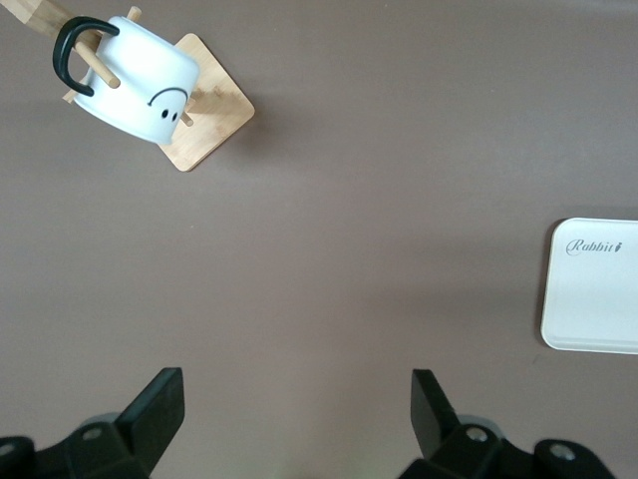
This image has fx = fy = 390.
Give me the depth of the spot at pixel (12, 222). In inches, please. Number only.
26.2

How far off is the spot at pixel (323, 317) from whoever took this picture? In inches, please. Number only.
26.1

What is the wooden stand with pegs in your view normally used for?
It is used for hanging mugs or cups on its pegs.

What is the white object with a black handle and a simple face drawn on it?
A mug

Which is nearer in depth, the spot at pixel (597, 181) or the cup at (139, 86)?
cup at (139, 86)

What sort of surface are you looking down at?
A plain, smooth grey-brown surface

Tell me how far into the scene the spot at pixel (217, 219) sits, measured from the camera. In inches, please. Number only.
25.6

